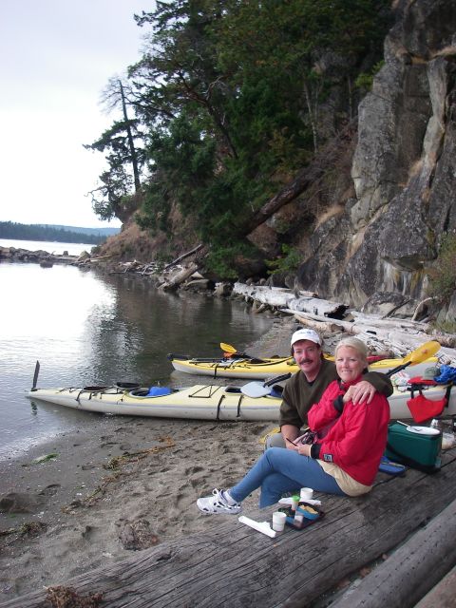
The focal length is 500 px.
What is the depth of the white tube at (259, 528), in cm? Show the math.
Endpoints: (239, 516), (276, 534)
True size ≈ 24.9 cm
Apparent size = √((276 − 239)² + (534 − 516)²) = 41 px
Distance from the camera = focal length × true size / apparent size = 500 × 24.9 / 41 = 303.7 cm
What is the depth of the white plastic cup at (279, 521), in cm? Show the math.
Endpoints: (279, 511), (279, 532)
True size ≈ 12.8 cm
Apparent size = 532 − 511 = 21 px
Distance from the camera = focal length × true size / apparent size = 500 × 12.8 / 21 = 304.8 cm
